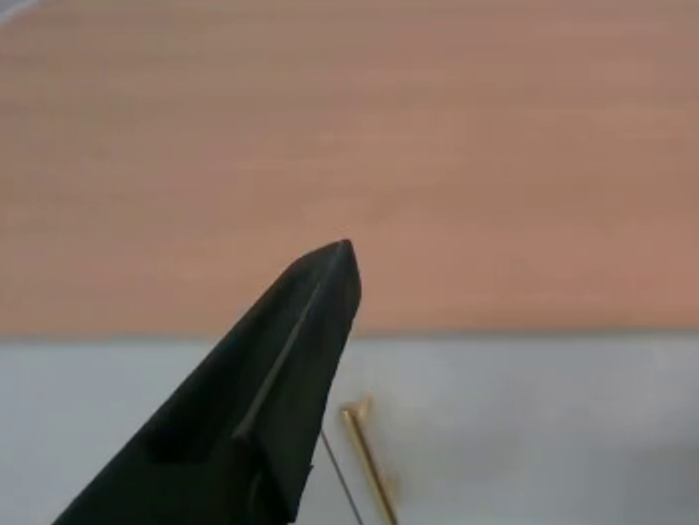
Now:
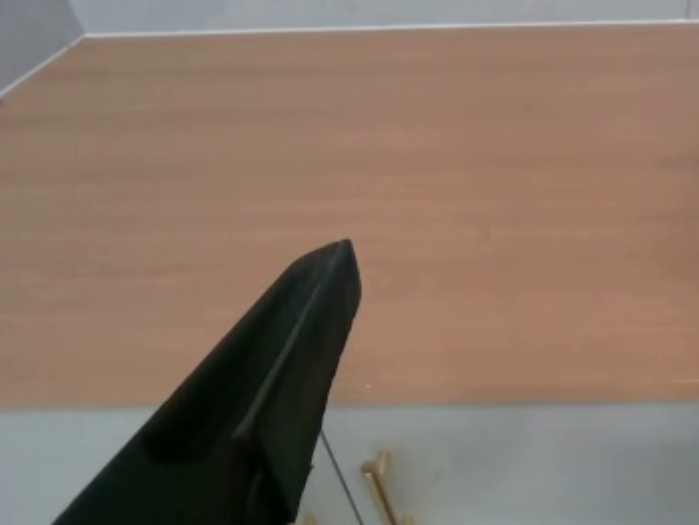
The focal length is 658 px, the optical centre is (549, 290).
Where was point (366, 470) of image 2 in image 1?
[345, 409]
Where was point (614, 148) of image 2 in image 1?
[617, 85]
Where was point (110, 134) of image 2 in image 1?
[82, 75]
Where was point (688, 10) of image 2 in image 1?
out of view
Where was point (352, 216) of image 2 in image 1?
[343, 149]
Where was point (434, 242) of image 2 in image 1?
[424, 172]
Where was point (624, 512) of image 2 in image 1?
[630, 467]
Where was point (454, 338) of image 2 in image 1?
[444, 263]
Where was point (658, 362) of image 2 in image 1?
[669, 286]
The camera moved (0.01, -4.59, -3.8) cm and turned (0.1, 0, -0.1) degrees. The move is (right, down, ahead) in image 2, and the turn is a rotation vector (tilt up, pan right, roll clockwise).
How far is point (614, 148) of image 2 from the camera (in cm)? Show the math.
Match in image 1: (617, 85)
Lens distortion: small
Corrected for the turn = (617, 85) rotated by (-0.1, 0, 0.1) degrees = (617, 86)
Parallax in y = 86 − 148 = -62 px
Pixels from centre = 86 − 290 = -204 px
Depth = (focal length × move down − pixels from centre × move ahead) / parallax = (658 × (-4.59) − (-204) × (-3.8)) / (-62) = (-3020.22 − 775.2) / (-62) = -3795.42 / (-62) = 61.2 cm
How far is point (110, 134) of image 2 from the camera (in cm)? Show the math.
Match in image 1: (82, 75)
Lens distortion: small
Corrected for the turn = (82, 75) rotated by (-0.1, 0, 0.1) degrees = (83, 75)
Parallax in y = 75 − 134 = -59 px
Pixels from centre = 75 − 290 = -215 px
Depth = (focal length × move down − pixels from centre × move ahead) / parallax = (658 × (-4.59) − (-215) × (-3.8)) / (-59) = (-3020.22 − 817) / (-59) = -3837.22 / (-59) = 65.0 cm
